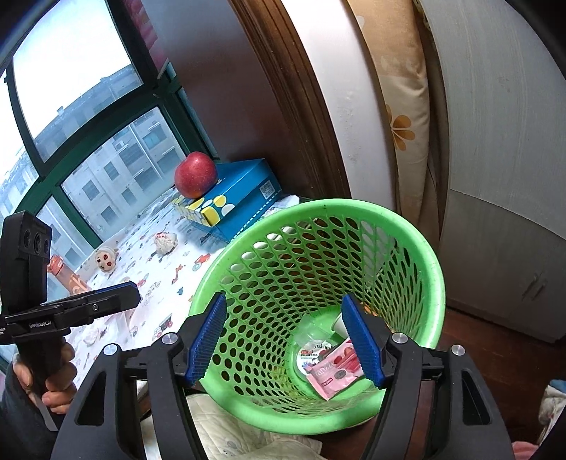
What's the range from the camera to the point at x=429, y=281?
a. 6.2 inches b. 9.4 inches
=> a
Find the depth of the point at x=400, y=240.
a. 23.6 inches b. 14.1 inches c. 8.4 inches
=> c
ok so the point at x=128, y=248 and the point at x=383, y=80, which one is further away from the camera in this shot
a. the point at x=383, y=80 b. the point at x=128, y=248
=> b
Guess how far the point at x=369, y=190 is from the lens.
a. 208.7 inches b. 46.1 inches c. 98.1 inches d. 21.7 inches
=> d
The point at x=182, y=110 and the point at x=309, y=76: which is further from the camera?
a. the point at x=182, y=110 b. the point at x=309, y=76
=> a
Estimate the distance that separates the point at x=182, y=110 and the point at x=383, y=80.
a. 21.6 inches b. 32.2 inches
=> b
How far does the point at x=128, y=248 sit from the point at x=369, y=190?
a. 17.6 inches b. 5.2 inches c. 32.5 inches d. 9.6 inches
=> c
